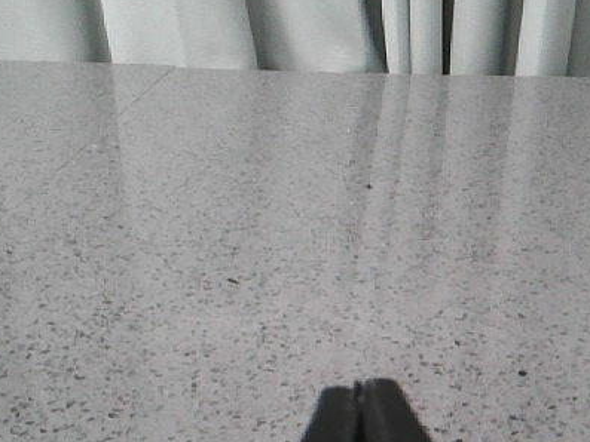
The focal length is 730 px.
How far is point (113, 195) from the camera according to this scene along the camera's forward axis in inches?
16.02

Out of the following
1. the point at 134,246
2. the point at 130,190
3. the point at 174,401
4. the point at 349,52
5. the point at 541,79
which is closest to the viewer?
the point at 174,401

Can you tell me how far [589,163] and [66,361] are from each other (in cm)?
32.3

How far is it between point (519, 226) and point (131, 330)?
19.4 cm

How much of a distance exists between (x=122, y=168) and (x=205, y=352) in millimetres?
199

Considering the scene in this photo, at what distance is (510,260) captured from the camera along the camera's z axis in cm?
32.7

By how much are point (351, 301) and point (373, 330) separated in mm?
23

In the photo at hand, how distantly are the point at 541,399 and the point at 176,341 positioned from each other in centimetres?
13.4

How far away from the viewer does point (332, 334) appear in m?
0.279

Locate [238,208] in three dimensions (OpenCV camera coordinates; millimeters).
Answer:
(-29, -7, 387)

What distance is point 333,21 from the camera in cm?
67.6

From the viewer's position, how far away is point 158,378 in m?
0.259

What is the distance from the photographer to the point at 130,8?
2.160 ft

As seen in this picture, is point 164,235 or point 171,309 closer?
point 171,309

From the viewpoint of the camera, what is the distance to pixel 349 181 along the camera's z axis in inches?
16.48

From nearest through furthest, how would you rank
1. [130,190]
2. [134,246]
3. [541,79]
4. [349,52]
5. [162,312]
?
[162,312], [134,246], [130,190], [541,79], [349,52]

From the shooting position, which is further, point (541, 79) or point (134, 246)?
point (541, 79)

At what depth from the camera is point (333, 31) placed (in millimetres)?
681

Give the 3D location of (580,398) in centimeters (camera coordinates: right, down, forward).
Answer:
(9.7, 6.0, 24.0)

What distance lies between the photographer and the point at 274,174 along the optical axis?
43.0cm

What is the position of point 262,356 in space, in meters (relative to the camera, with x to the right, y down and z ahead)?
(-0.012, 0.050, 0.267)

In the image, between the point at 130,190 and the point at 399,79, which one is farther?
the point at 399,79
